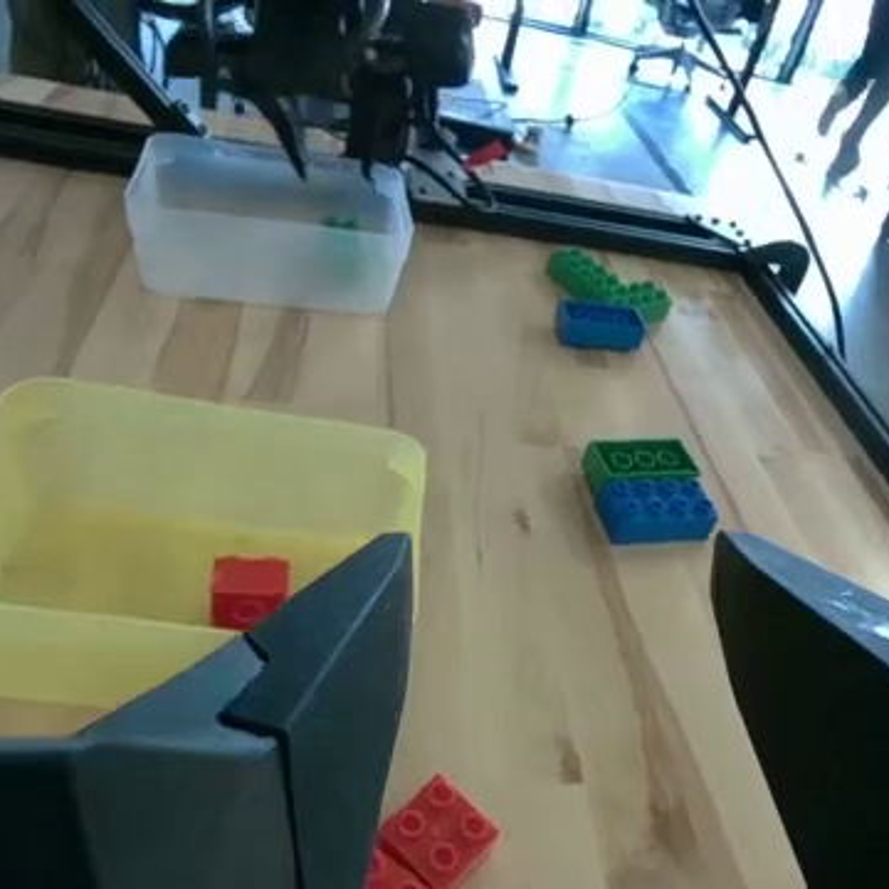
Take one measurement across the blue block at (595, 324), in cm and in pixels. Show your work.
True size ≈ 6.9 cm
Endpoints: (555, 322), (644, 328)
Apparent size = √((644 − 555)² + (328 − 322)²) = 89 px
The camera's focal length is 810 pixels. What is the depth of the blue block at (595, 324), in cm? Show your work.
Distance = focal length × true size / apparent size = 810 × 6.9 / 89 = 62.8 cm
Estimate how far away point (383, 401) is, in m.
0.51
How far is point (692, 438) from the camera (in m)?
0.55
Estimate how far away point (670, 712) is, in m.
0.37
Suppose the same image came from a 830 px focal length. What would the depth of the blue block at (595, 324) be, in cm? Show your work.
Distance = focal length × true size / apparent size = 830 × 6.9 / 89 = 64.3 cm
